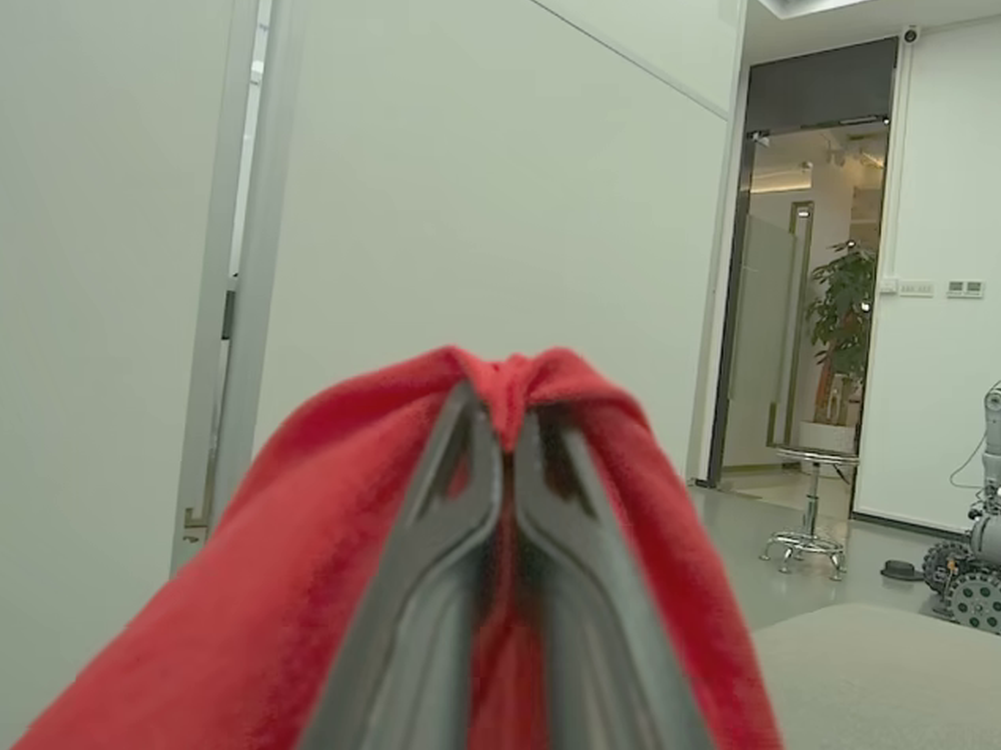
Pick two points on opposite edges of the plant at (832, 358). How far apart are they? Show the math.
Real span: about 98.8 cm
Opposite edges: (827, 420), (843, 244)
Apparent span = sqrt((843 - 827)^2 + (420 - 244)^2) = 177 px
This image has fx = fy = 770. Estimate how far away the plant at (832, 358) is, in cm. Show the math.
Depth = focal length * real span / apparent span = 770 * 98.8 / 177 = 429.8 cm
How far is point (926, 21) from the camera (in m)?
3.960
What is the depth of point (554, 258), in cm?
122.5
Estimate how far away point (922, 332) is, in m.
3.950
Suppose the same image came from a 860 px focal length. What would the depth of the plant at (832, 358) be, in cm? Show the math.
Depth = focal length * real span / apparent span = 860 * 98.8 / 177 = 480.0 cm
